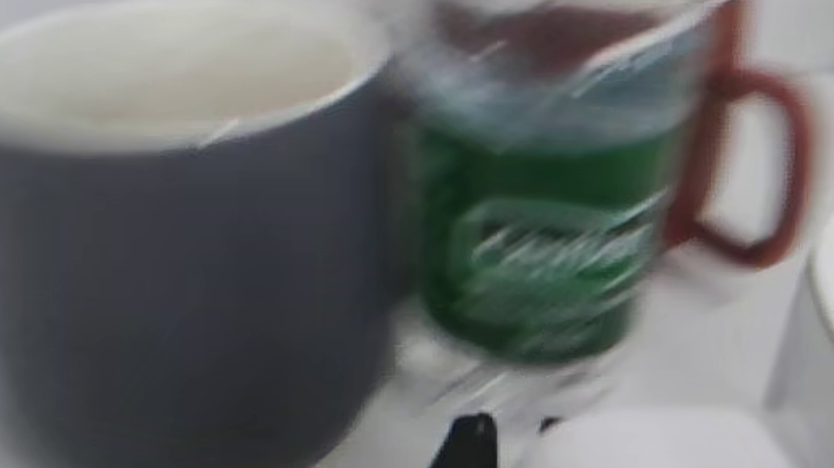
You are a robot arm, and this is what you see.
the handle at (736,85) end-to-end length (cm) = 5.0
